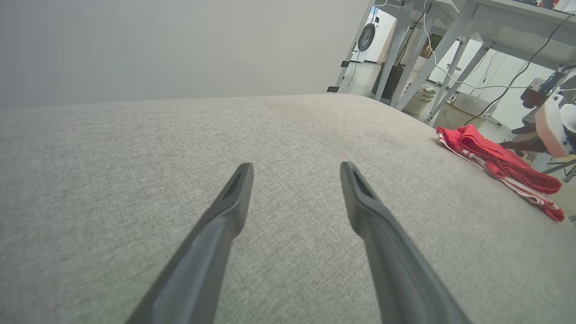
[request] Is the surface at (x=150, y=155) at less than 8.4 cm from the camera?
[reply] no
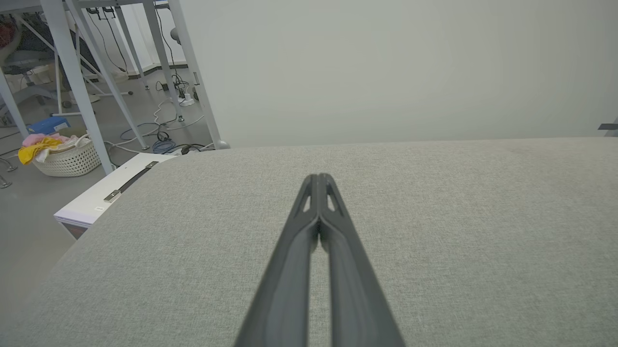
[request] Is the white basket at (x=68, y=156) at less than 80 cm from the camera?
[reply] no
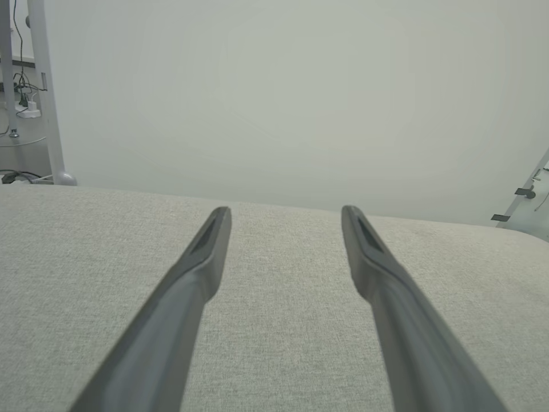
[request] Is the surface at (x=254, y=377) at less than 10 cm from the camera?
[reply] no
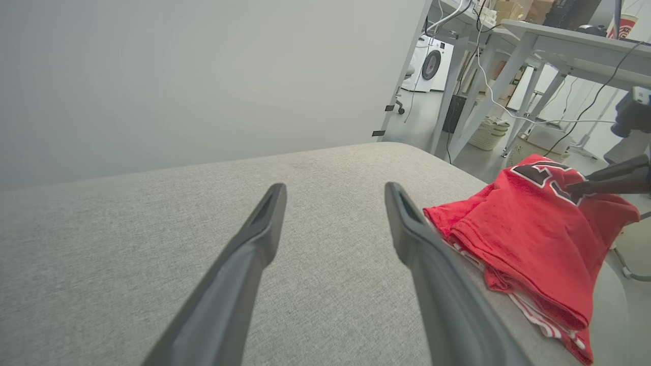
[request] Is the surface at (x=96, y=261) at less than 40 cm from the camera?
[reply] yes
